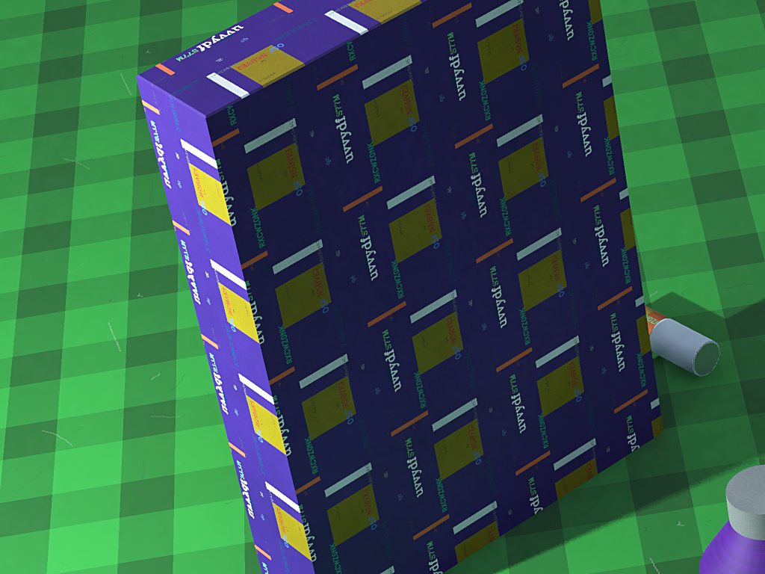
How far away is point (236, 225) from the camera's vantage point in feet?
3.897

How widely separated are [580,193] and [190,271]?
0.178m

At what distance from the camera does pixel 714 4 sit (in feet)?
5.587

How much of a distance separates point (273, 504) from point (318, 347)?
8.8 centimetres

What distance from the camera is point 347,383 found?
4.129ft

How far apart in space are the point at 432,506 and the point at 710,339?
18.2 centimetres

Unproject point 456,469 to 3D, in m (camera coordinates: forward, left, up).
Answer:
(1.319, -0.032, -0.080)

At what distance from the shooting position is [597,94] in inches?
50.51

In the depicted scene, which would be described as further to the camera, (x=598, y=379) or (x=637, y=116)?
(x=637, y=116)

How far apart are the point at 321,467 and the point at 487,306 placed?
3.98 inches

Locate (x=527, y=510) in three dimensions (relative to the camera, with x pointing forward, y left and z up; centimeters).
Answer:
(135.8, -6.6, -10.1)

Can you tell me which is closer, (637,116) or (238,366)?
(238,366)

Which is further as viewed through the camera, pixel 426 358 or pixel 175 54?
pixel 175 54

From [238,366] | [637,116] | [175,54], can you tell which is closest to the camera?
[238,366]

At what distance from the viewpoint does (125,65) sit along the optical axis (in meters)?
1.761

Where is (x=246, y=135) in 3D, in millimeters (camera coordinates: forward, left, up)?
(1173, 53, 59)

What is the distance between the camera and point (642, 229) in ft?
5.032

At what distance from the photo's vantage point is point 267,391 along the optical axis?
1.236m

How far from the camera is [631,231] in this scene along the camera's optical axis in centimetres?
132.9

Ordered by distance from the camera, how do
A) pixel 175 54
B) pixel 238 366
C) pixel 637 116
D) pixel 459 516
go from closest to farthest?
1. pixel 238 366
2. pixel 459 516
3. pixel 637 116
4. pixel 175 54

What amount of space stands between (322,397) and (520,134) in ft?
0.456

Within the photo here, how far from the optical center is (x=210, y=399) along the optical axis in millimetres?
1477

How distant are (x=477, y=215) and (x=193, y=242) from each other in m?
0.125
